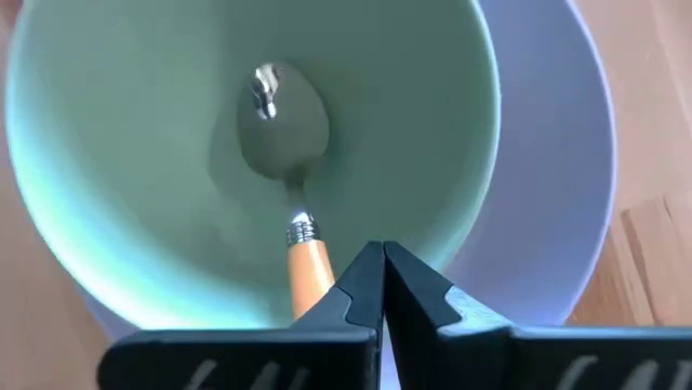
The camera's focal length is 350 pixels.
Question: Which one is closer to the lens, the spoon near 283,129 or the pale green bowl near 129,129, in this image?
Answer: pale green bowl

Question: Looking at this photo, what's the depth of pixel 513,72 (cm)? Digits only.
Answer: 17.5

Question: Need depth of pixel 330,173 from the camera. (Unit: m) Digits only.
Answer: 0.175

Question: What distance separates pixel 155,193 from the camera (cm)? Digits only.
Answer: 15.1

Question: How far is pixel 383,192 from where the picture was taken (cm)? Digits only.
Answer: 15.5

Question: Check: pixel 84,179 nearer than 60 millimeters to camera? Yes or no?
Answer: no

